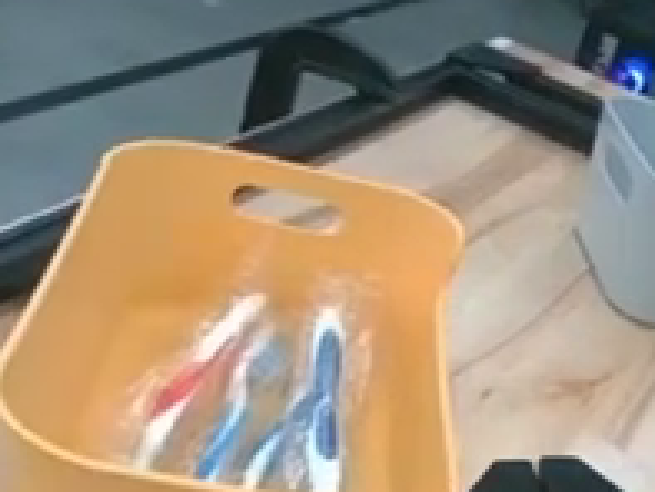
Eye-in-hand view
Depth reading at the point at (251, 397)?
41.8 cm
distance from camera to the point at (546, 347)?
53.8 cm
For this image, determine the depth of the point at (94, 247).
42.1 cm
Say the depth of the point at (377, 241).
46.4 cm
